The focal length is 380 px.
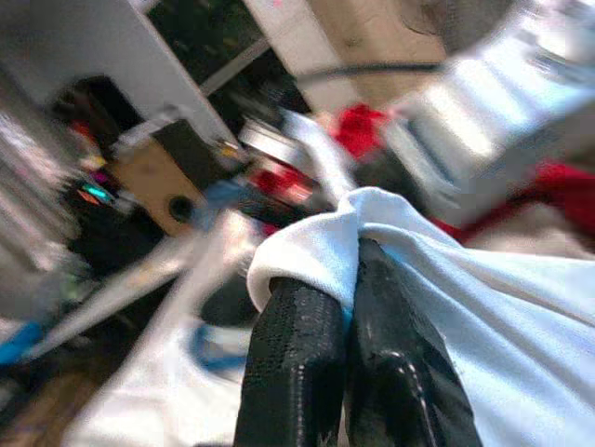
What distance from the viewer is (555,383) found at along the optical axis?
8.8cm

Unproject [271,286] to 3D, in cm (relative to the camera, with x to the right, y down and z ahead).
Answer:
(-0.6, 1.2, 7.5)

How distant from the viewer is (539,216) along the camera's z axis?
30.6cm

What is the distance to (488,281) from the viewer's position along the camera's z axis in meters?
0.109

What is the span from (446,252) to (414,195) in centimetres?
9.3

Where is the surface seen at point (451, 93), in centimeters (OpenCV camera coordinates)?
(6.9, -6.1, 17.3)

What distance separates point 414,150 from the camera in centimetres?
18.7

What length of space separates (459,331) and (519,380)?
16 mm

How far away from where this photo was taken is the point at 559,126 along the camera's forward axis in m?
0.158

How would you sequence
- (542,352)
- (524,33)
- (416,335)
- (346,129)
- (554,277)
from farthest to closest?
1. (346,129)
2. (524,33)
3. (554,277)
4. (542,352)
5. (416,335)

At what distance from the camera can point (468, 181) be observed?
17.0cm

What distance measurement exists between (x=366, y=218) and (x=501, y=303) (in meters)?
0.041

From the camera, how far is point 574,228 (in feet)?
0.933

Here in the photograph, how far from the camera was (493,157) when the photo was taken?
0.526ft

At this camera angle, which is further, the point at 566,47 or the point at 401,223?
the point at 566,47

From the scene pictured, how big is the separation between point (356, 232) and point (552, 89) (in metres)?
0.128

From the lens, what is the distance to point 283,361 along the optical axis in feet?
0.195

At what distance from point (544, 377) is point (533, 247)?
23.3cm

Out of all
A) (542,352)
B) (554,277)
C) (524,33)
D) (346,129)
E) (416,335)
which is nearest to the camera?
(416,335)

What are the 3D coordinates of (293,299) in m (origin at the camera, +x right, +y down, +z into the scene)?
(-0.001, 0.013, 0.067)

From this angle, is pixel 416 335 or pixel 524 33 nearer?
pixel 416 335

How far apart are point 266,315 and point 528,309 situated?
0.075 metres

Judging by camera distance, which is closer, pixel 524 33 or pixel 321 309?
pixel 321 309
